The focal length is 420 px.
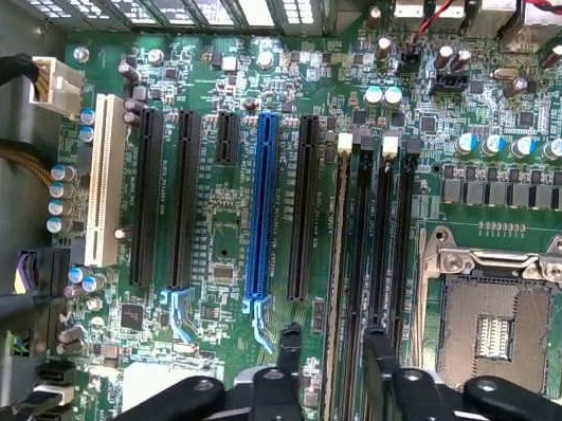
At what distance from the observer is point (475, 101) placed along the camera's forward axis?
0.651 ft

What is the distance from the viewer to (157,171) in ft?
0.717

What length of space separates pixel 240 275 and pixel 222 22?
0.413 feet

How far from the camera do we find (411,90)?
20.3 cm

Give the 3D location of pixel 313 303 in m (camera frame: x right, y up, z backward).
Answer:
(0.017, -0.046, -0.206)

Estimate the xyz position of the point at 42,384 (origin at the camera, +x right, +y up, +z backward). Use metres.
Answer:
(-0.127, -0.093, -0.223)

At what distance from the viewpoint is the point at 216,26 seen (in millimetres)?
214

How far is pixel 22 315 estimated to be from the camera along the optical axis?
16.6 centimetres

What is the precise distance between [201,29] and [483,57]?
0.141 m

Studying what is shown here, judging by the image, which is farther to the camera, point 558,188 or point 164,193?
point 164,193

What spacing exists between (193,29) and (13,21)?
8.4cm

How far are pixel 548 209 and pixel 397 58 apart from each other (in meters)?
0.103

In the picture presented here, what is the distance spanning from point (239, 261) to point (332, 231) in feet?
0.164

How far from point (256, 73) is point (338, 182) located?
7.0cm

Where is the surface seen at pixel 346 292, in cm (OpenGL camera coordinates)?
(3.2, -4.0, -20.2)

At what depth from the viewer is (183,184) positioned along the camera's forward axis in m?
0.211

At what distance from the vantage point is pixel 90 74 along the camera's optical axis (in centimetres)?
22.8

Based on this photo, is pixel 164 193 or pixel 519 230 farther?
pixel 164 193

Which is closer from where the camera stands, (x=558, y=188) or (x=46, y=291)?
(x=558, y=188)

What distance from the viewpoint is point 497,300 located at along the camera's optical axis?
7.53 inches

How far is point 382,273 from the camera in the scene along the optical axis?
0.654 feet
